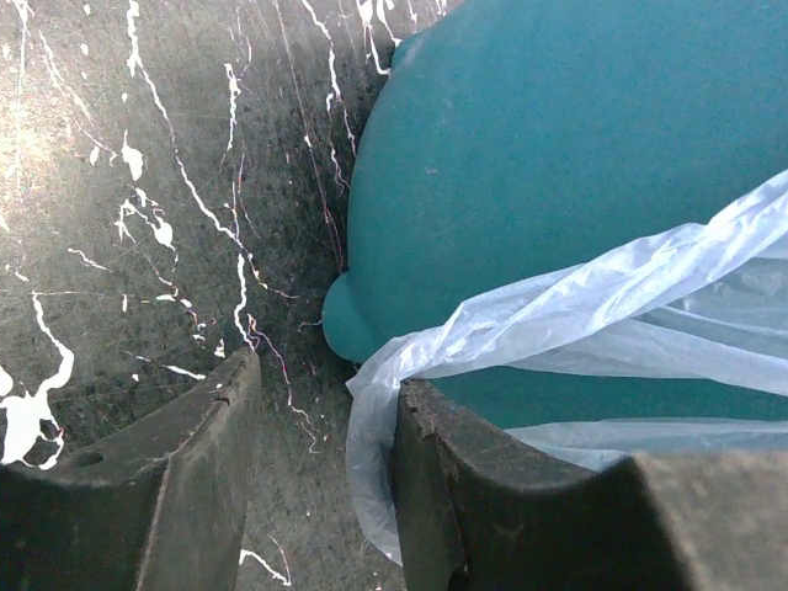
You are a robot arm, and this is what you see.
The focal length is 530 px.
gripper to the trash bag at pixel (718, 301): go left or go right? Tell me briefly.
right
